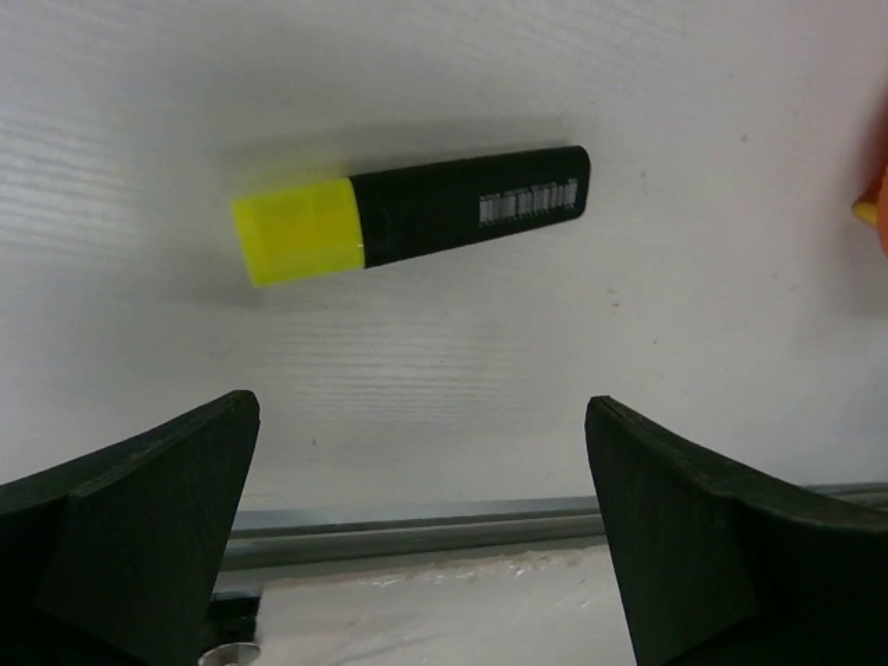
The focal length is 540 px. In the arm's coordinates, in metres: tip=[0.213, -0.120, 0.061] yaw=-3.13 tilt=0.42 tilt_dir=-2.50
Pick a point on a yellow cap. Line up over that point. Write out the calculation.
Yellow cap: at (300, 232)
Going straight down, the gripper lands at: (376, 313)
Error right in the image ≈ -0.023 m
Error up in the image ≈ 0.040 m
Image right, in the arm's axes = (cos(yaw), sin(yaw)) = (cos(-3.13), sin(-3.13)) = (-1.000, -0.012)
Image up, in the arm's axes = (-sin(yaw), cos(yaw)) = (0.012, -1.000)
Move = error right × image right + error up × image up = -0.023 × (-1.000, -0.012) + 0.040 × (0.012, -1.000) = (0.023, -0.040) m
New position = tip + move = (0.213, -0.120) + (0.023, -0.040) = (0.236, -0.160) m
Length of the move = √(0.023² + (-0.040)²) = 0.046 m
Lined up already (within 0.02 m)? 0.046 ≥ 0.02, so no
